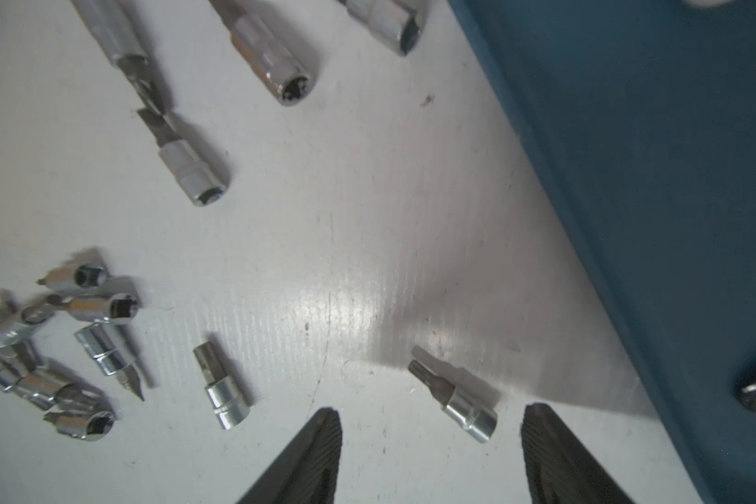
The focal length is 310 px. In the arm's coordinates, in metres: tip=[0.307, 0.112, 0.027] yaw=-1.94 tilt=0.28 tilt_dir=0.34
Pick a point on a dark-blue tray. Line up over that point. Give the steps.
Dark-blue tray: pixel (666, 106)
Where the gripper would land: (423, 381)
Offset right in the image ≈ 0.059 m
Offset up in the image ≈ 0.084 m
Image right, in the arm's axes = (cos(yaw), sin(yaw)) = (cos(-1.94), sin(-1.94)) = (-0.361, -0.933)
Image up, in the arm's axes = (-sin(yaw), cos(yaw)) = (0.933, -0.361)
Move = offset right · image right + offset up · image up = 0.059 · (-0.361, -0.933) + 0.084 · (0.933, -0.361) = (0.057, -0.085) m
Target = tip + move = (0.307, 0.112) + (0.057, -0.085) = (0.364, 0.027) m
Distance to move = √(0.057² + (-0.085)²) = 0.102 m
Lined up before moving (within 0.02 m)? 0.102 ≥ 0.02, so no
